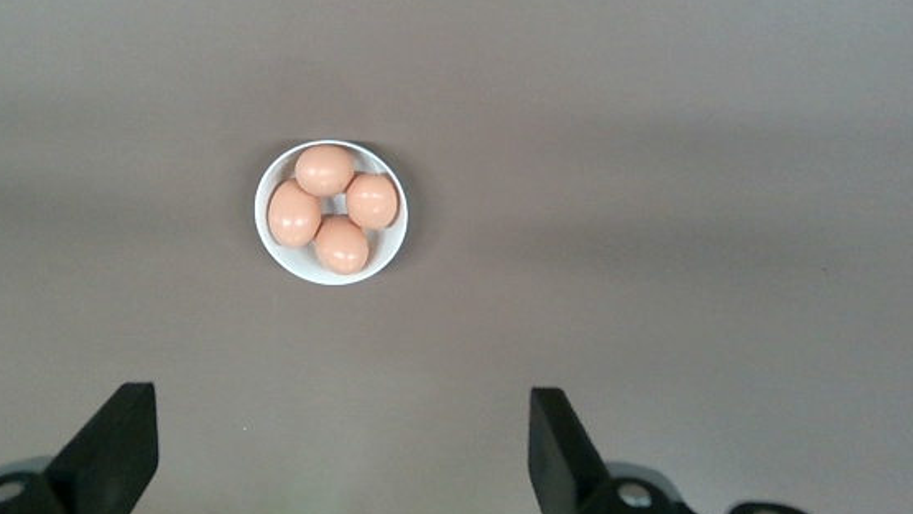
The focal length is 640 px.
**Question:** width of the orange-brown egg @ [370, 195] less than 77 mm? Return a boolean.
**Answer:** true

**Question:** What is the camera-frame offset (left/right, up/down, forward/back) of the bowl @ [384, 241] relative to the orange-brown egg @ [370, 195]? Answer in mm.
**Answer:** right: 10 mm, down: 38 mm, forward: 25 mm

